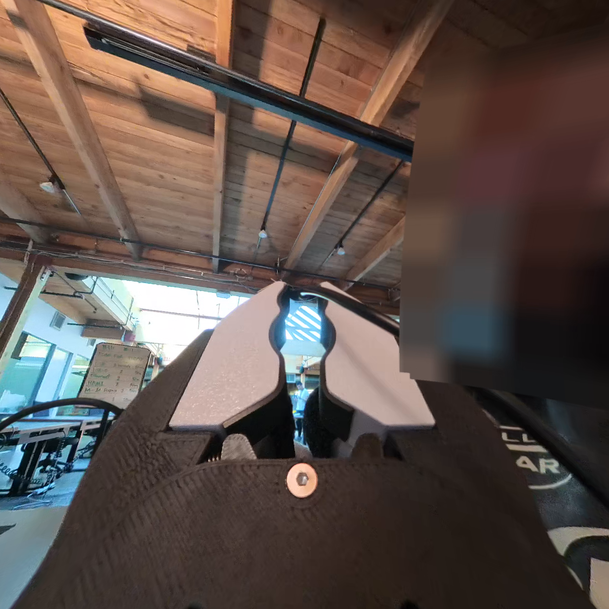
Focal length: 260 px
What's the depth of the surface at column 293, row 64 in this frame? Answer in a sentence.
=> From the viewpoint of this photo, the surface at column 293, row 64 is 203.0 cm away.
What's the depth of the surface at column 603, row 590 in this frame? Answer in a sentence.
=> From the viewpoint of this photo, the surface at column 603, row 590 is 20.6 cm away.
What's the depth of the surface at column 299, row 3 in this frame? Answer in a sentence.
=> From the viewpoint of this photo, the surface at column 299, row 3 is 172.5 cm away.
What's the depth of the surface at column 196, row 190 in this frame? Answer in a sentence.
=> From the viewpoint of this photo, the surface at column 196, row 190 is 322.0 cm away.
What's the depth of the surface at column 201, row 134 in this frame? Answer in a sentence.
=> From the viewpoint of this photo, the surface at column 201, row 134 is 256.5 cm away.
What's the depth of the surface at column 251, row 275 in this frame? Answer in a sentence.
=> From the viewpoint of this photo, the surface at column 251, row 275 is 483.5 cm away.
